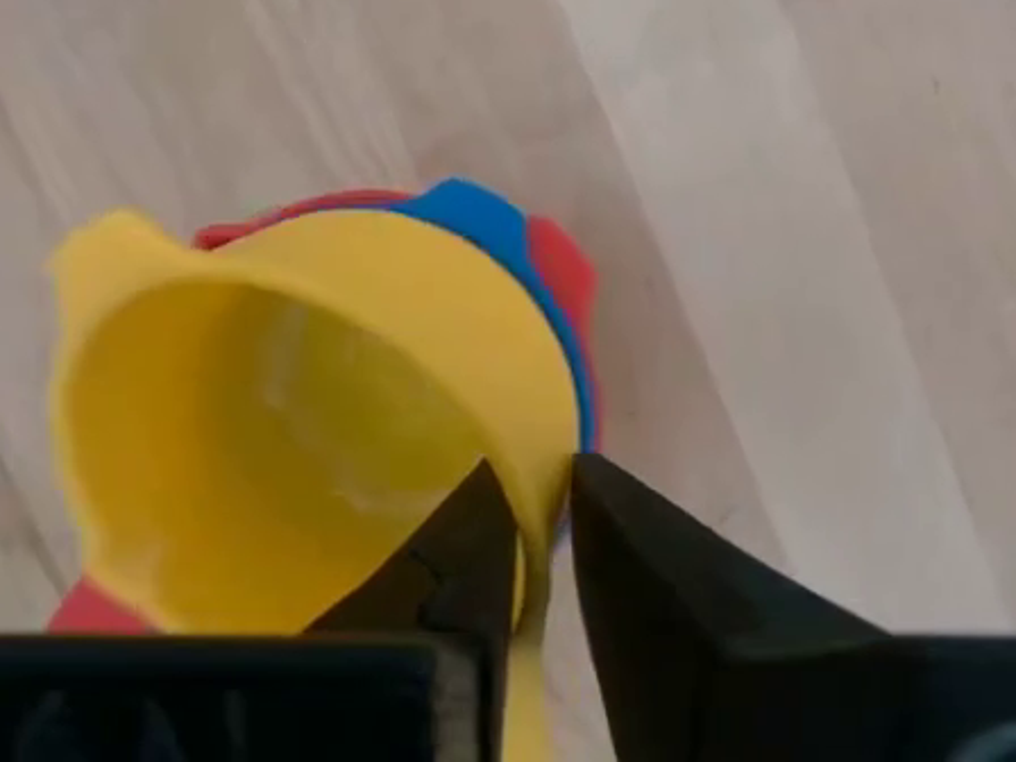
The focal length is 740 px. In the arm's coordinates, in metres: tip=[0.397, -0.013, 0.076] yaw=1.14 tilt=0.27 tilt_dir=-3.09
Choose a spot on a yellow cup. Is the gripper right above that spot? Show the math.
Yellow cup: pixel (293, 436)
Where the gripper would land: (545, 397)
Error right in the picture ≈ -0.049 m
Error up in the picture ≈ -0.001 m
Picture right, in the arm's axes = (cos(yaw), sin(yaw)) = (cos(1.14), sin(1.14)) = (0.418, 0.909)
Picture up, in the arm's axes = (-sin(yaw), cos(yaw)) = (-0.909, 0.418)
Move = error right × picture right + error up × picture up = -0.049 × (0.418, 0.909) + (-0.001) × (-0.909, 0.418) = (-0.020, -0.045) m
Goal = tip + move = (0.397, -0.013) + (-0.020, -0.045) = (0.377, -0.058) m
Length of the move = √((-0.020)² + (-0.045)²) = 0.049 m
Lined up (within 0.02 m)? 0.049 ≥ 0.02, so no
